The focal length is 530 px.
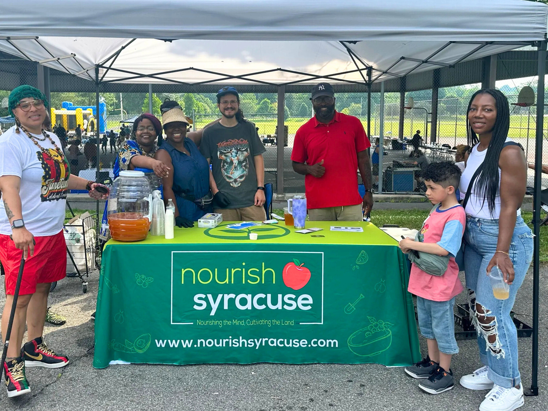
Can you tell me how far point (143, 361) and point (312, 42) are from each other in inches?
147

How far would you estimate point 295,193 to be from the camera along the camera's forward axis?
1242 centimetres

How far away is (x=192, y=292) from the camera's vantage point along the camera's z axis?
3.52 metres

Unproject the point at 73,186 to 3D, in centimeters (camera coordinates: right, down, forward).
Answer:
(-142, -14, 373)

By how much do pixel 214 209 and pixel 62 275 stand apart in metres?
1.54

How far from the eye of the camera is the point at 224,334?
140 inches

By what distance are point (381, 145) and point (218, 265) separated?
751 cm

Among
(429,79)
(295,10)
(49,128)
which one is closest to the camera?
(295,10)

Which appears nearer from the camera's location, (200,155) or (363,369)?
(363,369)

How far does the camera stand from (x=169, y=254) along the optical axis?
347 centimetres

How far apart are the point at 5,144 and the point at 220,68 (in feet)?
12.5

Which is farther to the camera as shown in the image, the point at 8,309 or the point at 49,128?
the point at 49,128

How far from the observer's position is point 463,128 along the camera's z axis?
37577mm

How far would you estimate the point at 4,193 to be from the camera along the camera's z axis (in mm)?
2950

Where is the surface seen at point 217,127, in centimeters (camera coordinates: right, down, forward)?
(-49, -68, 459)

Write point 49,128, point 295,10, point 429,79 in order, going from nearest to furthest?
point 295,10
point 49,128
point 429,79

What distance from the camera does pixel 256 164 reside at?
4.69 metres

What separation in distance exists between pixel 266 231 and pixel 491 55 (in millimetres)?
8468

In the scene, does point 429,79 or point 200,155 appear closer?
point 200,155

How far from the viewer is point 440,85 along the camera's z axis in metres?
21.2

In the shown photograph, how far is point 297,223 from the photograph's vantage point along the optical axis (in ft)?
13.1

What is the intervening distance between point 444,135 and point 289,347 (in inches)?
1370

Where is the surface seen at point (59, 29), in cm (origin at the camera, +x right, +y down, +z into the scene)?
(-123, -101, 300)
